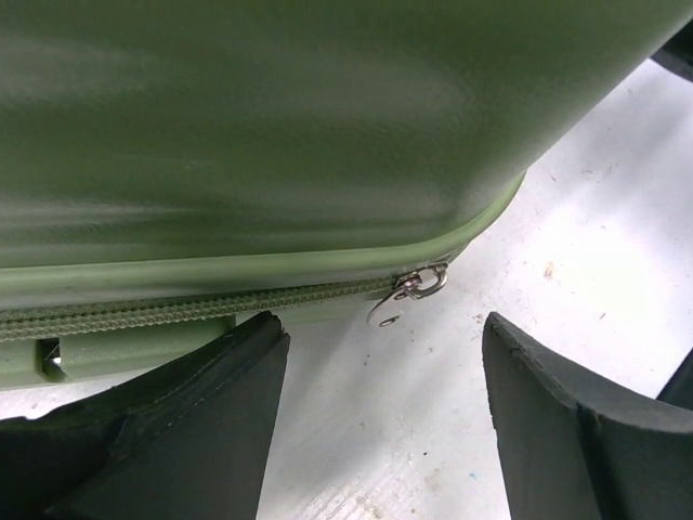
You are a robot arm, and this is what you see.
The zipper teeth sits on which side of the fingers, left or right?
left
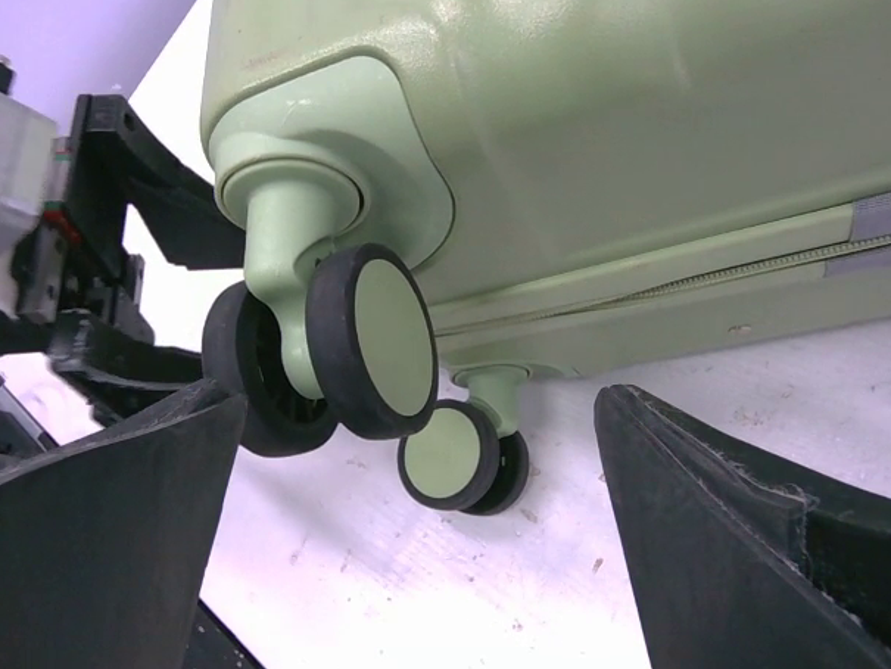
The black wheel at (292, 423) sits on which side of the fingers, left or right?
left
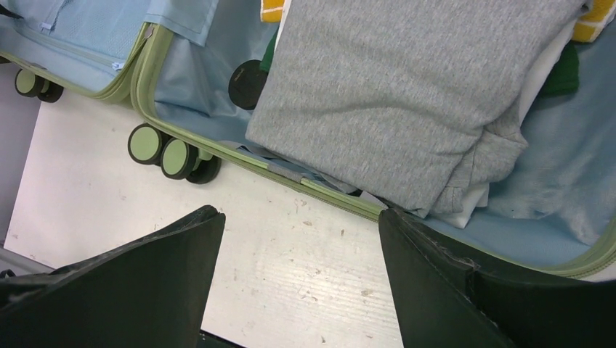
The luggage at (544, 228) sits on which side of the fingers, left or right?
right
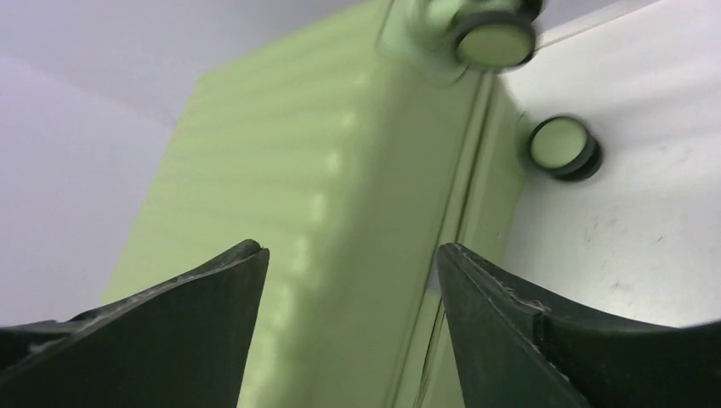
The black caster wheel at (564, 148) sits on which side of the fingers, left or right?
right
